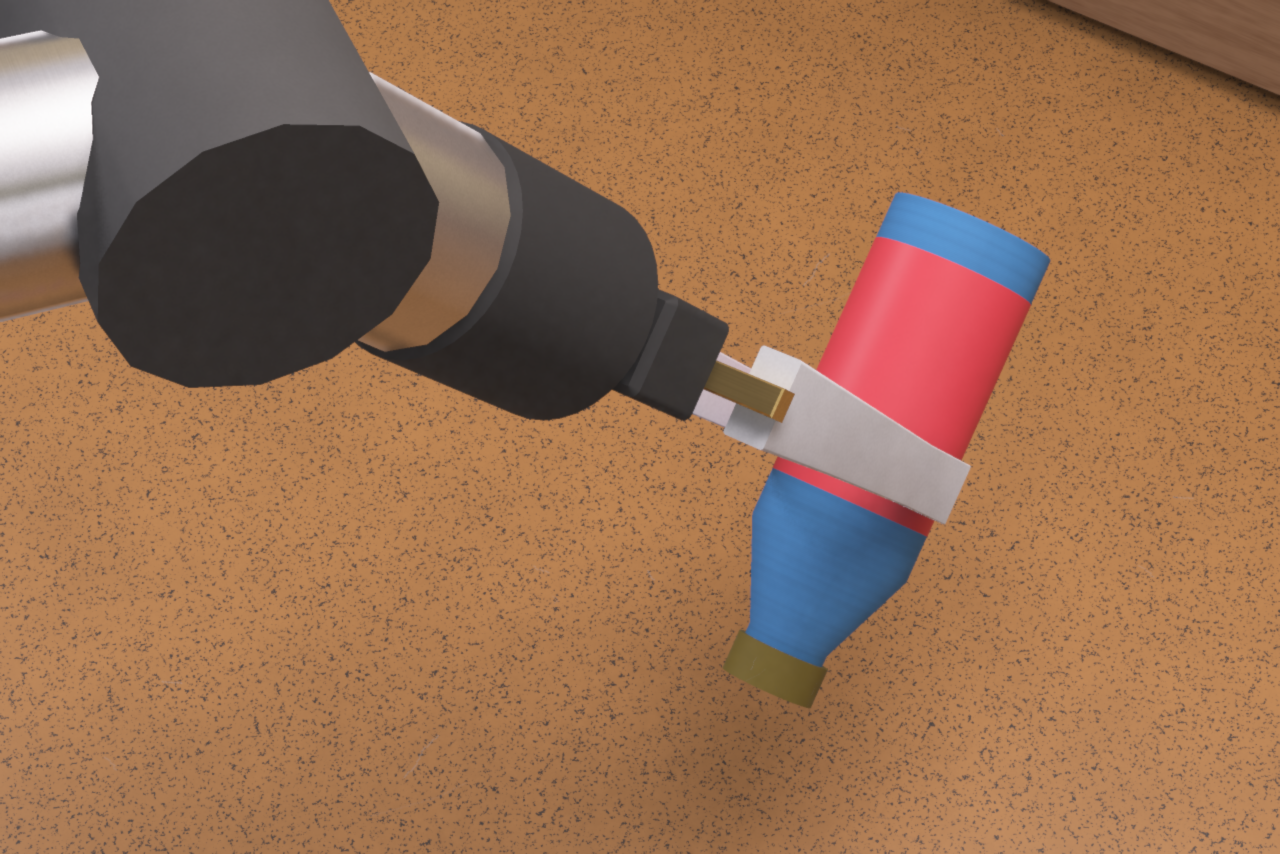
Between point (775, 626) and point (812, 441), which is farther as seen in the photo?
point (775, 626)

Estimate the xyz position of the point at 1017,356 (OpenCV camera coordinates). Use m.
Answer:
(0.153, -0.029, 1.007)

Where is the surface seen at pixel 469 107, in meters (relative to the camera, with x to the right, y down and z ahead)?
(-0.075, -0.141, 1.101)

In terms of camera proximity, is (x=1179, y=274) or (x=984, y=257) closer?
(x=984, y=257)

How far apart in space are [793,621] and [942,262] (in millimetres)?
117

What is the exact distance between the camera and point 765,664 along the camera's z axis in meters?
0.76

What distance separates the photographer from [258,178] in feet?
1.64

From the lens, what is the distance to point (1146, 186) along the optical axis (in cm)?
106.2

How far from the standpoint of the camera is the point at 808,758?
0.90 meters

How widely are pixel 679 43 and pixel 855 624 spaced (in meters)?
0.43

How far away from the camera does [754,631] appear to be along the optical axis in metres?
0.76

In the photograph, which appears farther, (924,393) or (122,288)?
(924,393)

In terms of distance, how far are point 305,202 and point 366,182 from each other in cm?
1.3

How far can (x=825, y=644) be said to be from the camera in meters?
0.76

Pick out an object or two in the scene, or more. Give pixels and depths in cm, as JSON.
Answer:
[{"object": "bottle", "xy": [920, 373], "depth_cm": 74.3}]

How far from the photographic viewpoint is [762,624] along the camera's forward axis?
29.94 inches

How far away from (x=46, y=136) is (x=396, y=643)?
449mm

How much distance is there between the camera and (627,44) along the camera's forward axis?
1123mm
